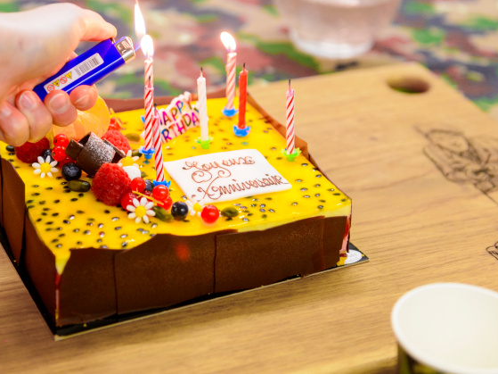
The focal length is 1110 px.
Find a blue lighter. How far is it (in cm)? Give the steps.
Location: (89, 66)
Edge pixels: (36, 93), (133, 44)
Span in the image = √((133 − 36)² + (93 − 44)²) = 109 px
Actual span ≈ 6.6 cm
Distance = focal length × actual span / span in the image = 1110 × 6.6 / 109 = 67.2 cm
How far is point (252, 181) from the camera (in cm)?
67.7
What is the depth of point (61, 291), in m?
0.616
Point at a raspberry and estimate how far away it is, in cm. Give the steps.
Location: (110, 184)
Edge pixels: (108, 205), (113, 163)
Span in the image = √((113 − 108)² + (205 − 163)²) = 42 px
Actual span ≈ 2.5 cm
Distance = focal length × actual span / span in the image = 1110 × 2.5 / 42 = 66.1 cm
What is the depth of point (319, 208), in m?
0.653
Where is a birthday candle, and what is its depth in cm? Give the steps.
Location: (148, 90)
Edge pixels: (147, 34), (149, 149)
Span in the image = √((149 − 147)² + (149 − 34)²) = 115 px
Actual span ≈ 7.1 cm
Distance = focal length × actual span / span in the image = 1110 × 7.1 / 115 = 68.5 cm
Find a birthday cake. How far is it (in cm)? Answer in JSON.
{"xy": [160, 225], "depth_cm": 64.2}
